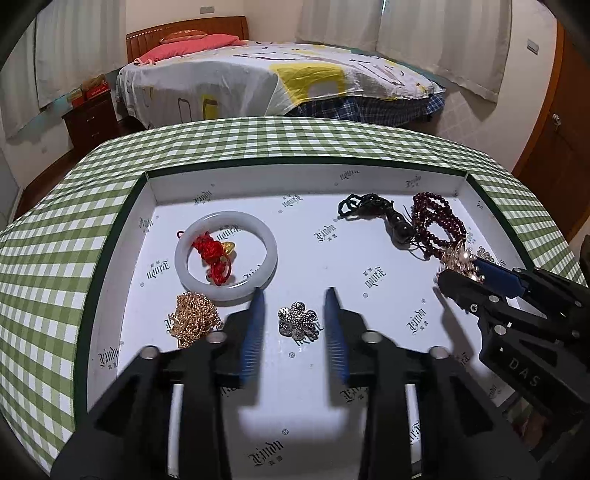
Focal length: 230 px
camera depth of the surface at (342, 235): 0.17 meters
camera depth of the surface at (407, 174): 0.19 meters
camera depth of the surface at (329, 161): 0.18 meters
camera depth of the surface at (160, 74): 0.62 meters
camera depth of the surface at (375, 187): 0.20 meters
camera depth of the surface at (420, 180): 0.20 meters
